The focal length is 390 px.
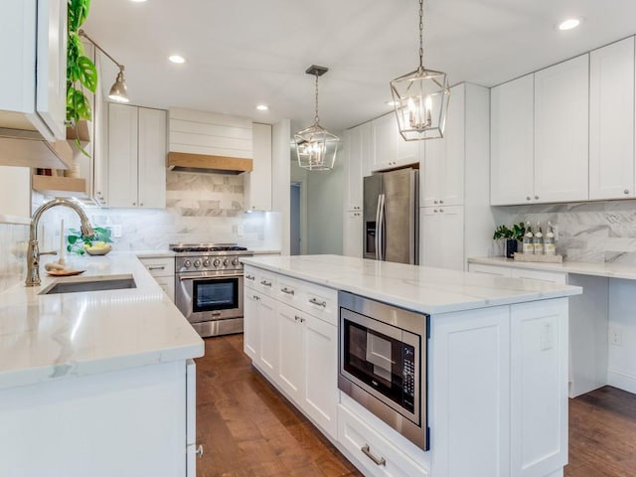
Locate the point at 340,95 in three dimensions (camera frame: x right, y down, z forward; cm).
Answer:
(23, -146, 395)

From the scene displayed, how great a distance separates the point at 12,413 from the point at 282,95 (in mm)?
3668

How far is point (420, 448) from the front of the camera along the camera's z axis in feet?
4.72

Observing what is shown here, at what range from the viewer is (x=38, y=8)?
609 millimetres

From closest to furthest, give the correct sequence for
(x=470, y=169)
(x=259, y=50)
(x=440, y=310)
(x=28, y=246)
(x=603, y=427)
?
1. (x=440, y=310)
2. (x=28, y=246)
3. (x=603, y=427)
4. (x=259, y=50)
5. (x=470, y=169)

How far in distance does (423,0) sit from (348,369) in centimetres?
214

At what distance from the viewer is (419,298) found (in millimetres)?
1467

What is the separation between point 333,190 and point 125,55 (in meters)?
4.30

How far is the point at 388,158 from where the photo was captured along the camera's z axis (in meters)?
4.53

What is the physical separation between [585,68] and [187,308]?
425 cm

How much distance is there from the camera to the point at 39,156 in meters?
1.07

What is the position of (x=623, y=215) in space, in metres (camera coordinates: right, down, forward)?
(2.40, -0.18, 3.04)

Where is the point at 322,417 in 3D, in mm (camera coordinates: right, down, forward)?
(25, 984, 2121)

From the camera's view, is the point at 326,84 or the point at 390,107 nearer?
the point at 326,84

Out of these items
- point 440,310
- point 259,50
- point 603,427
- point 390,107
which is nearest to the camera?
point 440,310

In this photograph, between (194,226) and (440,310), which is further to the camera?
(194,226)

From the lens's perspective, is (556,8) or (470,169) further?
(470,169)

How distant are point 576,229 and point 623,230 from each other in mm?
344

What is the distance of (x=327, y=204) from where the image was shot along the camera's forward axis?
7.04m

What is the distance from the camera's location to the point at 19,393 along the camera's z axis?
2.47ft

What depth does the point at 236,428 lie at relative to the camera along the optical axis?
7.69 ft

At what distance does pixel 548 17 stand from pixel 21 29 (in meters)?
2.92

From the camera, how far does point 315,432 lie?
2.28 meters
